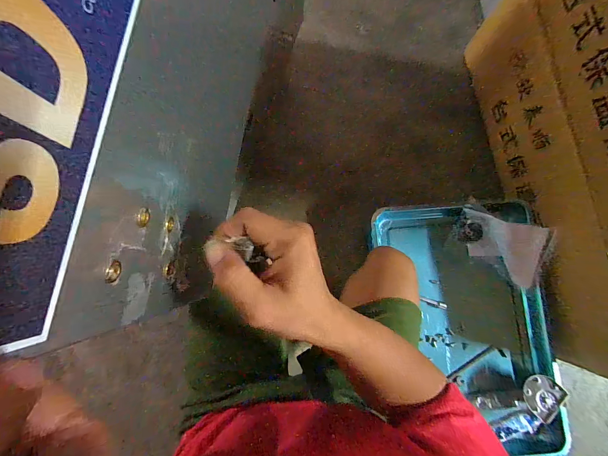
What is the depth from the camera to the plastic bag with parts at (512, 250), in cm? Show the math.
Edge pixels: (463, 215), (554, 238)
Physical size across the line of sight ≈ 22.1 cm
Apparent size = sqrt((554 - 463)^2 + (238 - 215)^2) = 94 px
Focal length ≈ 300 px
Depth = focal length * physical size / apparent size = 300 * 22.1 / 94 = 70.5 cm
